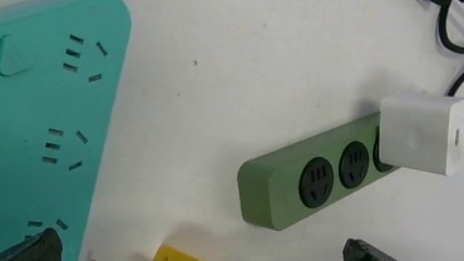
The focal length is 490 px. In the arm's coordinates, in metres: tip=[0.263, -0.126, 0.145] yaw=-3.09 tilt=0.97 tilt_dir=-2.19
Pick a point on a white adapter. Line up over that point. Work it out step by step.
White adapter: pixel (424, 128)
Going straight down, the gripper lands at: (59, 197)
Error right in the picture ≈ 0.257 m
Error up in the picture ≈ 0.025 m
Picture right, in the arm's axes = (cos(yaw), sin(yaw)) = (cos(-3.09), sin(-3.09)) = (-0.999, -0.052)
Picture up, in the arm's axes = (-sin(yaw), cos(yaw)) = (0.052, -0.999)
Move = error right × picture right + error up × picture up = 0.257 × (-0.999, -0.052) + 0.025 × (0.052, -0.999) = (-0.255, -0.038) m
Target = tip + move = (0.263, -0.126) + (-0.255, -0.038) = (0.008, -0.164) m
Length of the move = √((-0.255)² + (-0.038)²) = 0.258 m
Lined up before moving (within 0.02 m)? 0.258 ≥ 0.02, so no
